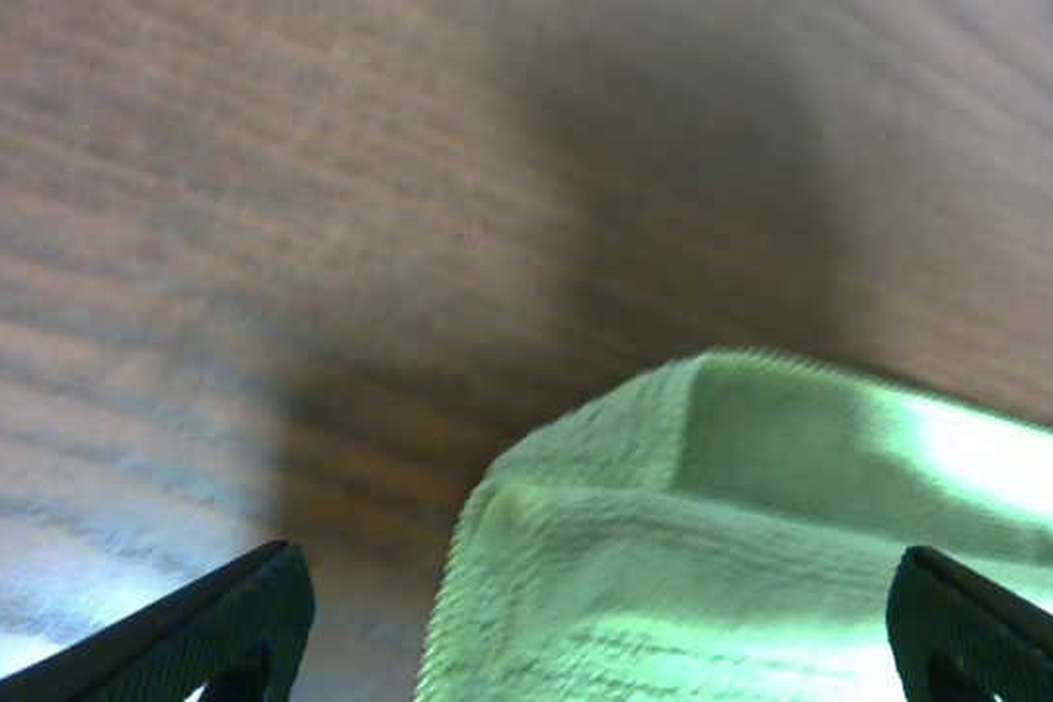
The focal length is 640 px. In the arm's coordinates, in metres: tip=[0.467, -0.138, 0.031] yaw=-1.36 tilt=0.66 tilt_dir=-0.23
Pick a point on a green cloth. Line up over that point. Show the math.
Green cloth: at (687, 533)
Going straight down, the gripper lands at: (539, 542)
Error right in the picture ≈ 0.032 m
Error up in the picture ≈ 0.000 m
Picture right, in the arm's axes = (cos(yaw), sin(yaw)) = (cos(-1.36), sin(-1.36)) = (0.209, -0.978)
Picture up, in the arm's axes = (-sin(yaw), cos(yaw)) = (0.978, 0.209)
Move = error right * picture right + error up * picture up = 0.032 * (0.209, -0.978) + 0.000 * (0.978, 0.209) = (0.007, -0.031) m
Target = tip + move = (0.467, -0.138) + (0.007, -0.031) = (0.474, -0.169) m
Distance to move = sqrt(0.007^2 + (-0.031)^2) = 0.032 m
Lined up before the move (within 0.02 m)? 0.032 >= 0.02, so no
